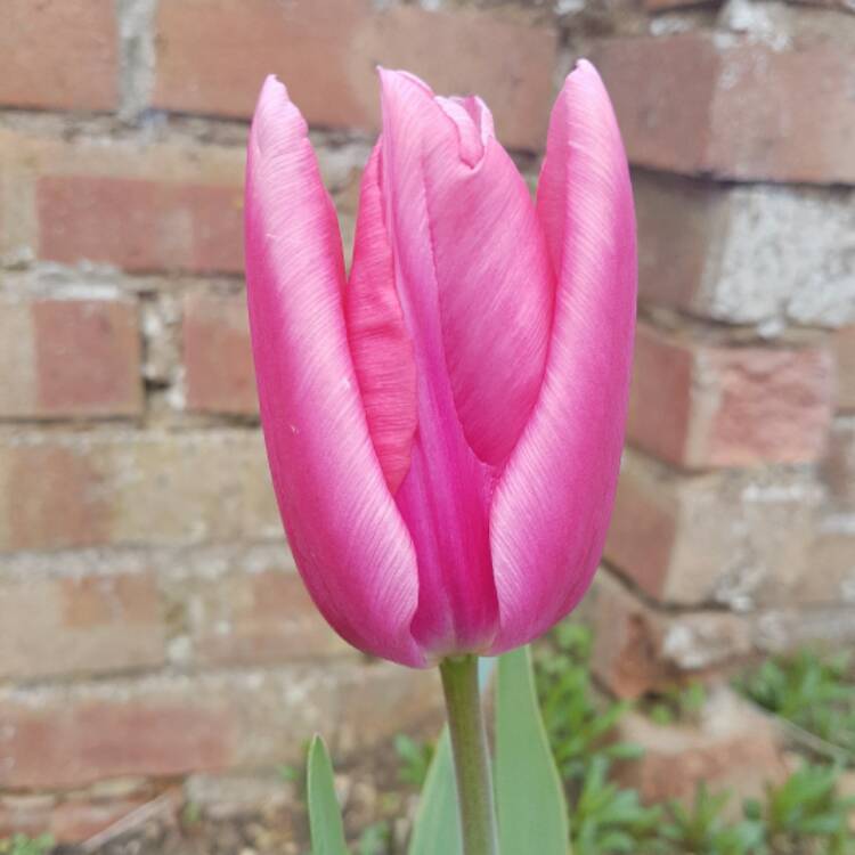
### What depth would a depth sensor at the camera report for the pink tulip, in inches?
6.3

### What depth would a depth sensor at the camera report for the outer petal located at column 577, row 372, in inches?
6.2

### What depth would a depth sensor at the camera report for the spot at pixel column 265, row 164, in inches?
6.1

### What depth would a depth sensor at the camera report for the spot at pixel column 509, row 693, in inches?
8.0

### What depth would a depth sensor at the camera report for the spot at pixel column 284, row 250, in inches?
6.1

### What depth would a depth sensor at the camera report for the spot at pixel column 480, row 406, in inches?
6.3

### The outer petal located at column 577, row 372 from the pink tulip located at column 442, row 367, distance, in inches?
0.6

